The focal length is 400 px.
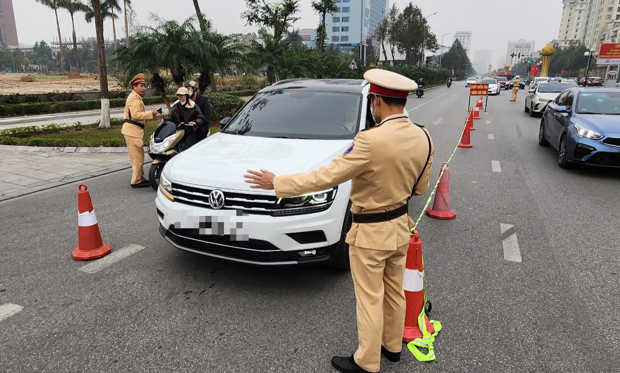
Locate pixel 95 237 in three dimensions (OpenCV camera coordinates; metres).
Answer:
(-2.08, 0.49, 4.15)

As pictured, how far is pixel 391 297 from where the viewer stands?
2374mm

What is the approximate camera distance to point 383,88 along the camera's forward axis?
2.05 metres

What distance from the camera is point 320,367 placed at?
2.51m

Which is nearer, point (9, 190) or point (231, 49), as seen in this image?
point (9, 190)

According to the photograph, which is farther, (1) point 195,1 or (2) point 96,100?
(2) point 96,100

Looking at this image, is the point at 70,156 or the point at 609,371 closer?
the point at 609,371

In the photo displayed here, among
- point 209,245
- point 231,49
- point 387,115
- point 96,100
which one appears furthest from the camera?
point 96,100

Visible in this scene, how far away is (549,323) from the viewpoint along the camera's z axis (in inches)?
110

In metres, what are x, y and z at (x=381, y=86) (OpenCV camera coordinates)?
(0.38, -0.52, 2.03)

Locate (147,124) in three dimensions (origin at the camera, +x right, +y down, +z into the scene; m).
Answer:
(-4.79, -1.86, 12.35)

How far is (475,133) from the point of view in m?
11.7

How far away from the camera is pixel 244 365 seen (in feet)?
8.38

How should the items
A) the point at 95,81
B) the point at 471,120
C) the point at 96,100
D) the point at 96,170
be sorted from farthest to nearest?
the point at 95,81 > the point at 96,100 > the point at 471,120 > the point at 96,170

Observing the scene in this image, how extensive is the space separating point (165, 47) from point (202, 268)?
994 centimetres

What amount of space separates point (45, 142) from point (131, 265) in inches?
318

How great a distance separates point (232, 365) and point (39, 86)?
5023 cm

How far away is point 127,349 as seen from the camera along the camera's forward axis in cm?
276

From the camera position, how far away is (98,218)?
5.22 meters

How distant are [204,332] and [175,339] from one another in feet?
0.60

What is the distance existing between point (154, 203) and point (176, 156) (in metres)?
2.38

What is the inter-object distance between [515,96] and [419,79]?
1557 cm

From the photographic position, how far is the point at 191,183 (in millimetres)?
3205
